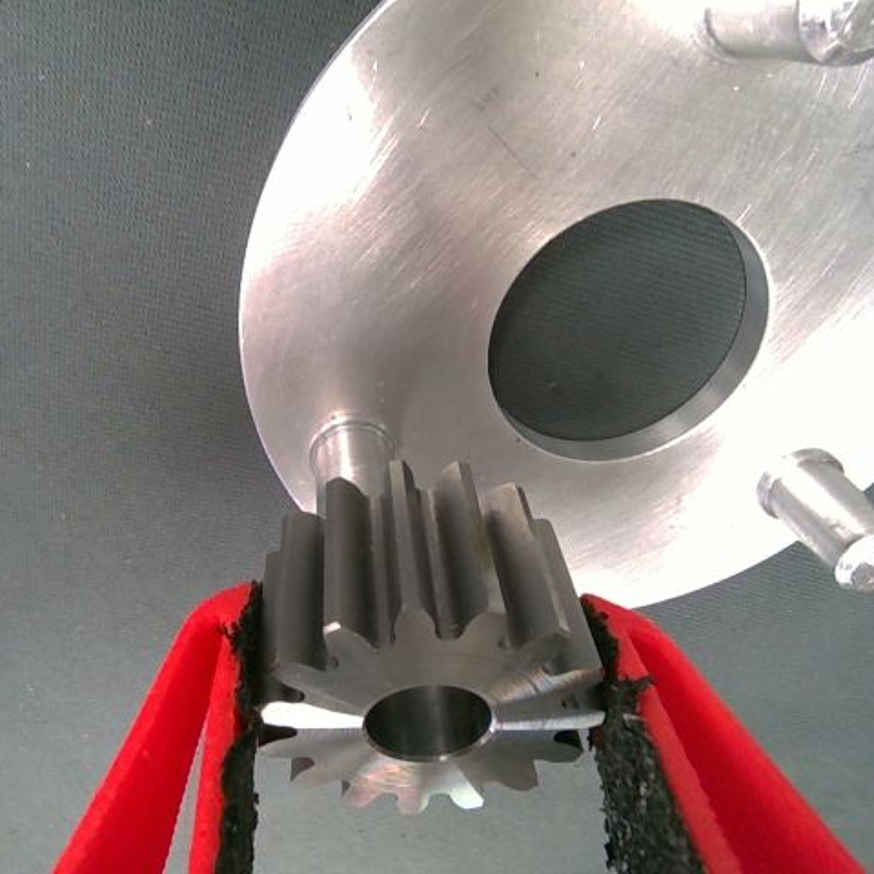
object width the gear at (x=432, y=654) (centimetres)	3.6
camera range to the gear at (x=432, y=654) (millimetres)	76
